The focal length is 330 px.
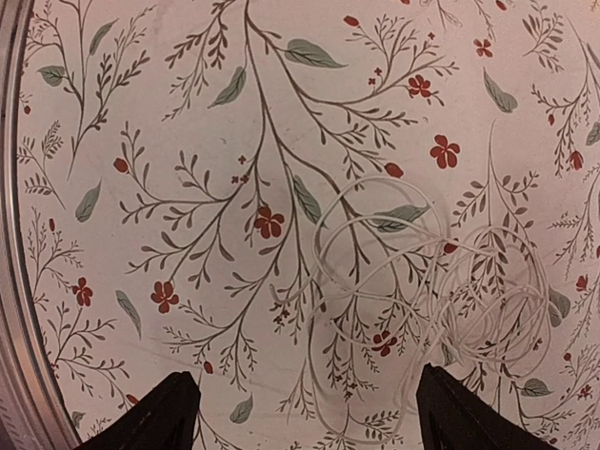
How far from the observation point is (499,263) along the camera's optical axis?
153mm

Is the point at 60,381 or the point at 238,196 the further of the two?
the point at 60,381

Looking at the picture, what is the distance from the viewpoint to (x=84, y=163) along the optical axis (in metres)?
0.164

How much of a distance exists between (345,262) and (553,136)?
0.472 feet

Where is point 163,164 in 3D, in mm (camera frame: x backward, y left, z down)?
(-160, 73, -32)

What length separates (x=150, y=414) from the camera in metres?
0.066

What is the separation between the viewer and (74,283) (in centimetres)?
17.2

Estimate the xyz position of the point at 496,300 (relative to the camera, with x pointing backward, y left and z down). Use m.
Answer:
(-0.155, -0.110, 0.042)

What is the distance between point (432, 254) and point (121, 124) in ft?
0.605

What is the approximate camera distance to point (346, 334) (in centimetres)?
16.2

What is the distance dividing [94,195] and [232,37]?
0.120 meters

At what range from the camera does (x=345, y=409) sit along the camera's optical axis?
0.168 metres

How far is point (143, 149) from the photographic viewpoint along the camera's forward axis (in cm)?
16.0

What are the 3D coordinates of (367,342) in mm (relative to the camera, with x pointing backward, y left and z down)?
(-163, -36, 62)

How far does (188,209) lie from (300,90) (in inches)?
3.28

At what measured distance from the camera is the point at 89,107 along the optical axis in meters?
0.160

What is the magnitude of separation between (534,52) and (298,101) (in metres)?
0.147

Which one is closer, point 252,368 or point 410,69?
point 410,69

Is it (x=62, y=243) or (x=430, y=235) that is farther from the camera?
(x=62, y=243)

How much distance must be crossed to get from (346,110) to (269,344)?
0.128m

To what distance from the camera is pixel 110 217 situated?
0.166 meters
